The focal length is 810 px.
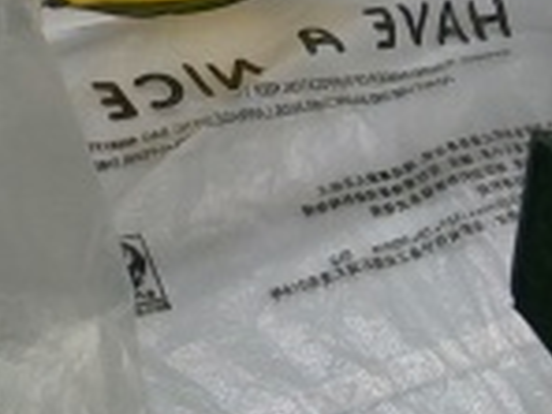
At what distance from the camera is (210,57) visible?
0.242 meters

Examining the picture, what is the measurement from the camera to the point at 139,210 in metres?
0.207

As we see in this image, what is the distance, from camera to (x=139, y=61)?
0.237 metres

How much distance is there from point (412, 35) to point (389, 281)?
90 millimetres

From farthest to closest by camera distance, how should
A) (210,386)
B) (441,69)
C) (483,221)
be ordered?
(441,69), (483,221), (210,386)

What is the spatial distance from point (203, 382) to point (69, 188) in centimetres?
5.8

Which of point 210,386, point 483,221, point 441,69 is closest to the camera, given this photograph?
point 210,386

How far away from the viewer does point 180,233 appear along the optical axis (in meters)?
0.205

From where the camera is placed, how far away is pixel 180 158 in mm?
218

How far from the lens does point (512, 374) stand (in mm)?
197

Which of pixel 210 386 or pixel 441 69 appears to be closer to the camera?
pixel 210 386

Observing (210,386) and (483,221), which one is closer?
(210,386)

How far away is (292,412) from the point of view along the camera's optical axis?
0.601 ft

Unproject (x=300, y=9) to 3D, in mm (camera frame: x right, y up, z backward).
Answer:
(7, 63, -257)

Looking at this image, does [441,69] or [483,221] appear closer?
[483,221]

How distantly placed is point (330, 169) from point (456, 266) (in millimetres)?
41

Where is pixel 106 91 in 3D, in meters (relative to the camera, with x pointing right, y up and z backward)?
(-0.049, 0.033, -0.228)

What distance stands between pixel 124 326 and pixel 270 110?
3.14 inches

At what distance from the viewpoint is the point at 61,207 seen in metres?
0.195

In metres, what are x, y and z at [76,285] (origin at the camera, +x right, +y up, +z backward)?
(-0.047, -0.018, -0.187)

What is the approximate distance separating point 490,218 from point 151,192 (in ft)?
0.293

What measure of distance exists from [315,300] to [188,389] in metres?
0.039

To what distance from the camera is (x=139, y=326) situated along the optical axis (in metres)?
0.188
